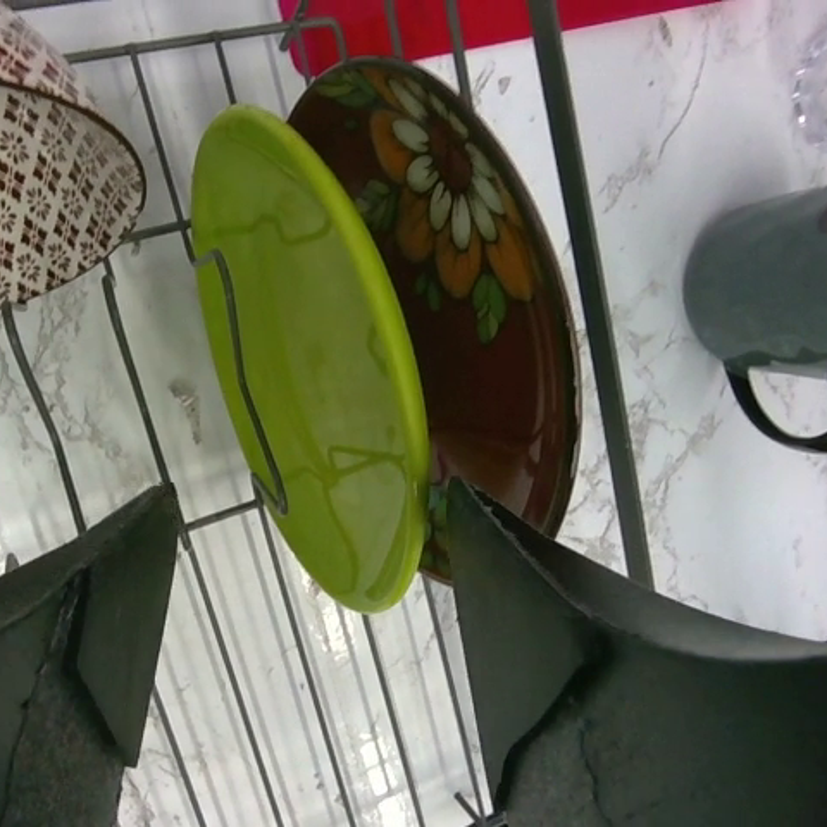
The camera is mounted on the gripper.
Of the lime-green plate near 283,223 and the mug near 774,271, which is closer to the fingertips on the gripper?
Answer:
the lime-green plate
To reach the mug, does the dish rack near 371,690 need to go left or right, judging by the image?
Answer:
right
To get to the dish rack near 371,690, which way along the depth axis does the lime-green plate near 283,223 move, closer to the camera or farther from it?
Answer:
farther
